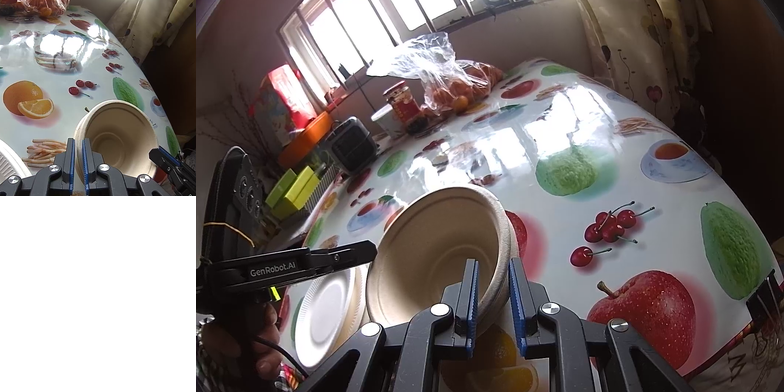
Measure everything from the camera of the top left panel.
Where along the depth axis is the desk @ column 14, row 57, counting from the camera? It's about 207 millimetres away.
How far back from pixel column 83, row 62 is pixel column 114, row 64 along the optical axis? Pixel column 114, row 64 sits 68 millimetres further back.
Find the real distance, not the image one, between pixel column 119, row 60 and the desk @ column 14, row 57. Around 289 millimetres, point to point.
